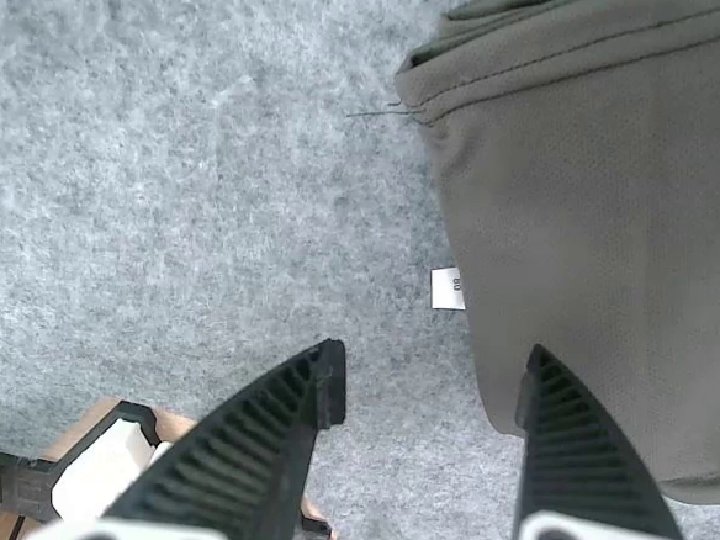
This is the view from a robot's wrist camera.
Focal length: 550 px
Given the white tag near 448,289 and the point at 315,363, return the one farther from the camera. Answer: white tag near 448,289
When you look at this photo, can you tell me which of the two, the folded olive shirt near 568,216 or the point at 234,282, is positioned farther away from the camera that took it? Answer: point at 234,282
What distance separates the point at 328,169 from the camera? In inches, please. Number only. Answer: 7.8
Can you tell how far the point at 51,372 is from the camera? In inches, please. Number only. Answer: 9.9
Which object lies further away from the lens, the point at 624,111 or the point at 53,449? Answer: point at 53,449
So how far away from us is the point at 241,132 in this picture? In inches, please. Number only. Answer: 7.7
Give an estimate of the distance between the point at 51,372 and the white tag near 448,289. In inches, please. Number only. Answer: 7.1
